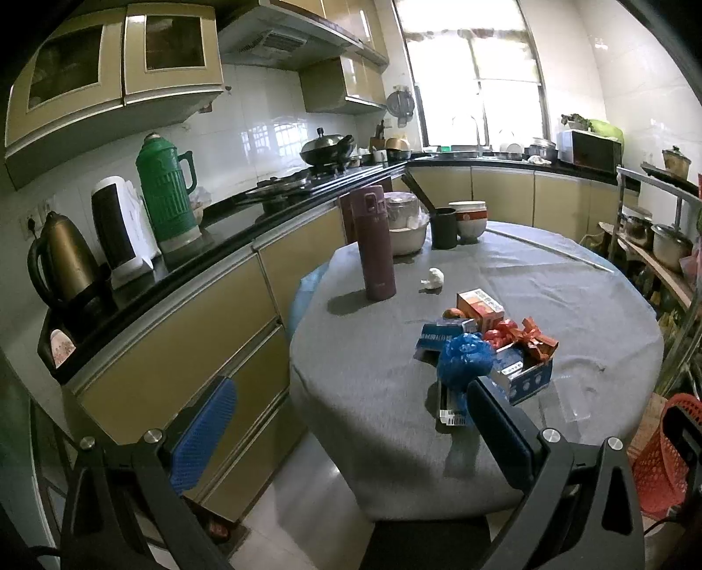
- Determine whether the bag @ (x=465, y=358) is positioned at a distance of less than 40 centimeters from the camera. Reply YES or NO.
= YES.
- Determine whether the surface at (x=571, y=301) is positioned at a distance of less than 70 centimeters from the camera. Reply YES or NO.
= YES.
- Determine whether the surface at (x=513, y=270) is positioned at a distance of less than 28 centimeters from the camera. Reply YES or NO.
= NO.
- Determine whether the surface at (x=427, y=182) is positioned at a distance of less than 69 centimeters from the camera. Reply YES or NO.
= NO.
